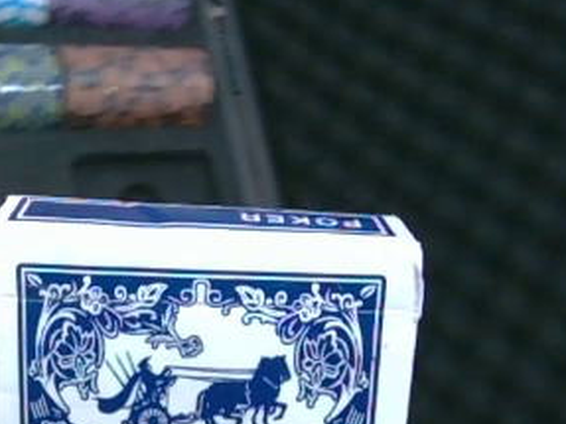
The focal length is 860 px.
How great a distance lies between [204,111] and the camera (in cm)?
39.5

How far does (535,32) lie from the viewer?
387mm

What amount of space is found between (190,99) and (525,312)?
0.565 feet

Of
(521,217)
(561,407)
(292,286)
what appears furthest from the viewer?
(521,217)

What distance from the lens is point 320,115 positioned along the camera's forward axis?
416 mm

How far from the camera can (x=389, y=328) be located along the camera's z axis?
0.13 m

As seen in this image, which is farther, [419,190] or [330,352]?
[419,190]

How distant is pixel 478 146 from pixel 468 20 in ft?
0.20

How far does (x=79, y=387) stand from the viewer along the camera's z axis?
126mm

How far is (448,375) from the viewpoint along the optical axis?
1.230 feet

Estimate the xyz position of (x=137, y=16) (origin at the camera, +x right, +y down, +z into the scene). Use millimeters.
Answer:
(-69, -91, 399)

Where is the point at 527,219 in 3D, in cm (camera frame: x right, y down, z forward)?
(10.3, 0.4, 37.6)

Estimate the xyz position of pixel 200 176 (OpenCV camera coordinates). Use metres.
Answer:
(-0.040, -0.016, 0.403)

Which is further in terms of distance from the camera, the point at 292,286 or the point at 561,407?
the point at 561,407

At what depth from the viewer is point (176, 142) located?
0.39 meters

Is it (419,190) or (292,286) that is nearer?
(292,286)

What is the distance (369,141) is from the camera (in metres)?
0.41

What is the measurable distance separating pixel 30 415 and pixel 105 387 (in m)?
0.01

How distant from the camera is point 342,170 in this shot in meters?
0.41

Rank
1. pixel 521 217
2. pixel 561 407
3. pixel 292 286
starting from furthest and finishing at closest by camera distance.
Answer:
pixel 521 217 → pixel 561 407 → pixel 292 286

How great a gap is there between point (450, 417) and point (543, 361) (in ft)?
0.15

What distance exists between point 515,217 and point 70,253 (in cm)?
28.7

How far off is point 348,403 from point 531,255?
0.26 meters
